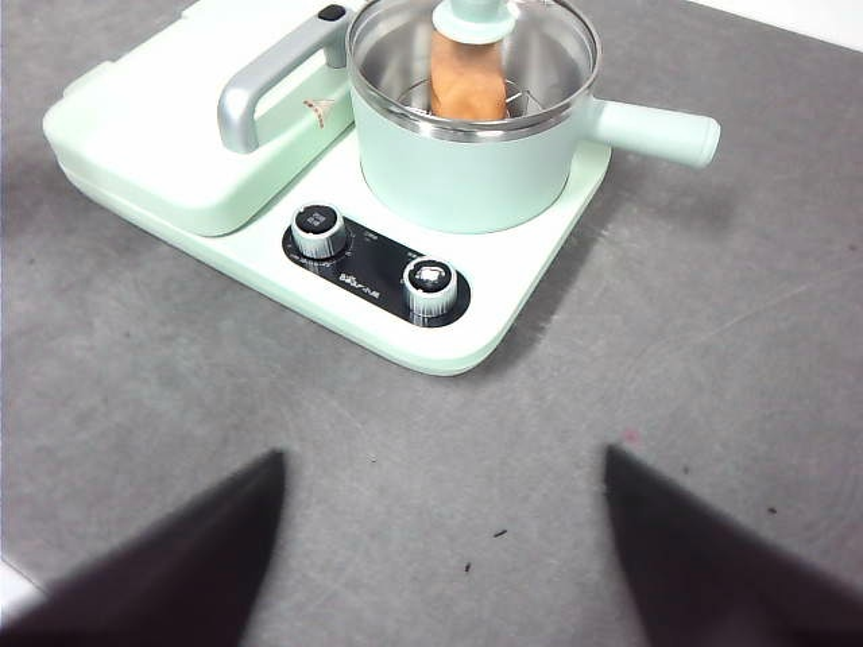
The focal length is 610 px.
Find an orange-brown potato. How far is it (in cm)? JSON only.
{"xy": [468, 78], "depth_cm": 37.8}
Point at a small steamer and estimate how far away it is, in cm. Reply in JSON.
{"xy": [465, 170], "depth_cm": 36.2}
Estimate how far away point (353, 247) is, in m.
0.398
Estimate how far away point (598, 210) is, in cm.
49.7
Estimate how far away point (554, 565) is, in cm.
34.6
